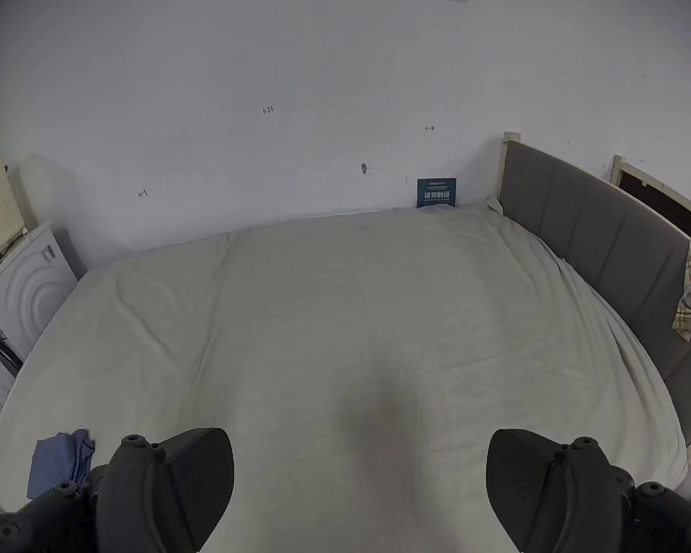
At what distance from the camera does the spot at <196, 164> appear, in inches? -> 40.2 inches
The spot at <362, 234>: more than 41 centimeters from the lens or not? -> yes
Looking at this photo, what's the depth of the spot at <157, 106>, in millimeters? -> 856 millimeters
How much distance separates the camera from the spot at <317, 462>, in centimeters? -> 38.9 centimeters
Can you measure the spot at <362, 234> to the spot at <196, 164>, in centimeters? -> 74.7 centimeters
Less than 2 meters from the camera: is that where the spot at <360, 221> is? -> yes
